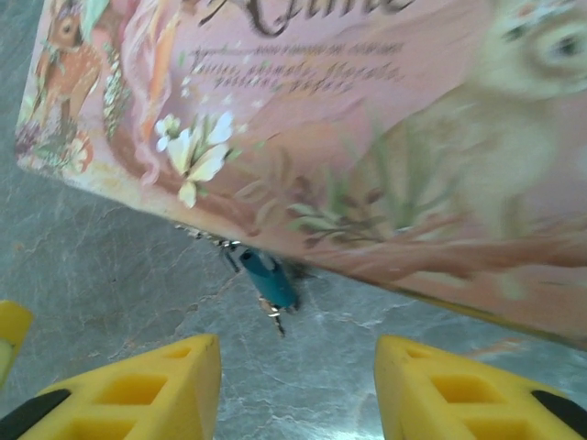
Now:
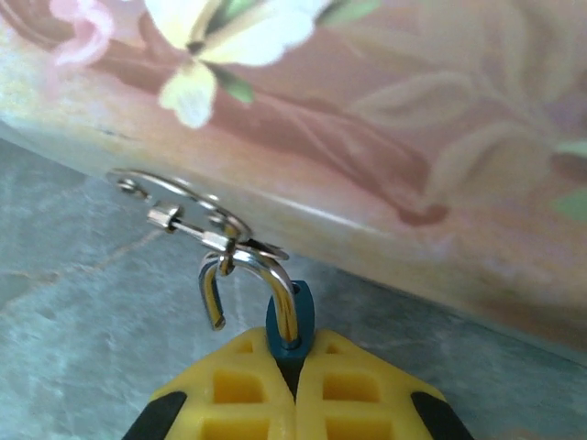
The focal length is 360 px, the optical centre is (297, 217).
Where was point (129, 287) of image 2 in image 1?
[242, 302]
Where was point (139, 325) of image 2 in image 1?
[256, 325]
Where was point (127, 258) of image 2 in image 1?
[235, 284]
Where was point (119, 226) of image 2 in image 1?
[223, 265]
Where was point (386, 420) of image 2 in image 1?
moved
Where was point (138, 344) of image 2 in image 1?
[258, 336]
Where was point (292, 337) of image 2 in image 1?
moved
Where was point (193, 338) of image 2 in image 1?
[289, 325]
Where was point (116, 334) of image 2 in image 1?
[244, 333]
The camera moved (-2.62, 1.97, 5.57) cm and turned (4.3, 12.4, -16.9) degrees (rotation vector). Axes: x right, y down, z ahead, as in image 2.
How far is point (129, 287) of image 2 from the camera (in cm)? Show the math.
Same point in image 1: (242, 302)
Lens distortion: small
Without the rotation = (242, 302) rotated by (-4.3, -12.4, 16.9) degrees = (128, 304)
Shift in y = 304 - 287 = 17 px
Pixels from centre = 304 - 217 = 87 px
Depth = (focal length × move down - pixels from centre × move ahead) / shift = (360 × 1.97 - 87 × 5.57) / 17 = (709.2 - 484.59) / 17 = 224.61 / 17 = 13.2 cm
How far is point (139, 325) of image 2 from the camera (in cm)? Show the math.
Same point in image 1: (256, 325)
Lens distortion: small
Without the rotation = (256, 325) rotated by (-4.3, -12.4, 16.9) degrees = (135, 332)
Shift in y = 332 - 325 = 7 px, too small to triangulate
Depth by eye ≈ 13.0 cm
